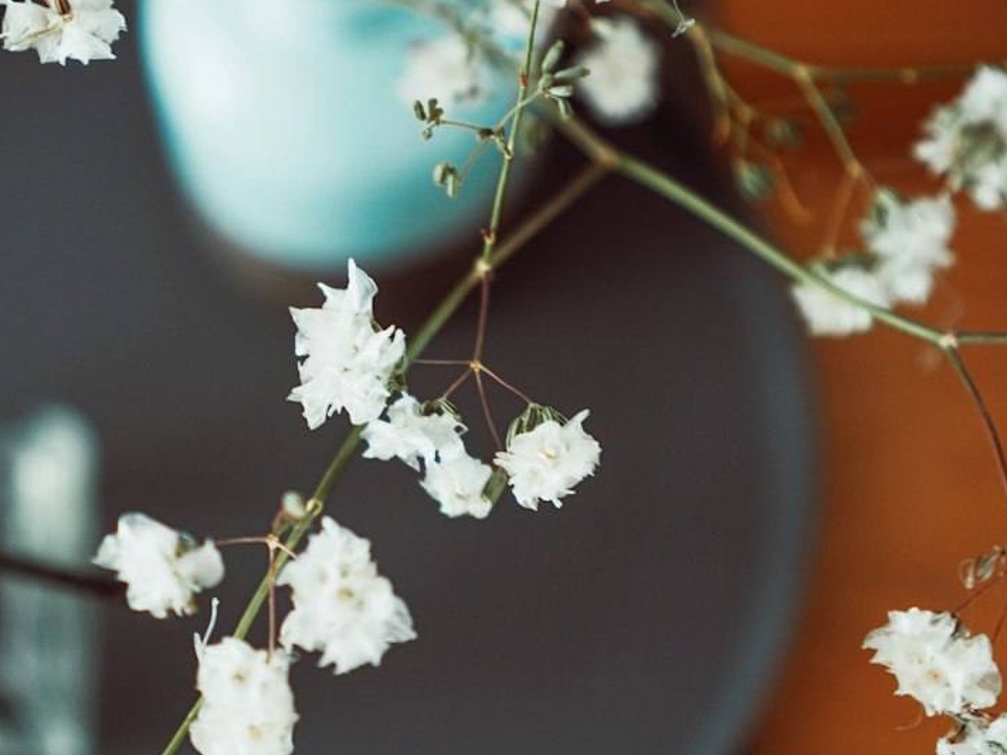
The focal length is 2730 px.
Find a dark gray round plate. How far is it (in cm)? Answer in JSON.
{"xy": [207, 444], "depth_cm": 67.5}
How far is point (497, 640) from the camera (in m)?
0.658
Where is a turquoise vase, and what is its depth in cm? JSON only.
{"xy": [297, 107], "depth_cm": 55.8}
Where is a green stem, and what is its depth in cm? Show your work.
Location: (735, 227)
Edges: (556, 121), (943, 346)
Apparent size = √((943 − 556)² + (346 − 121)²) = 448 px
Real size ≈ 7.1 cm
Depth = focal length × real size / apparent size = 2730 × 7.1 / 448 = 43.3 cm
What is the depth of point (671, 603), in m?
0.663
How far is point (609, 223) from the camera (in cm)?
69.3
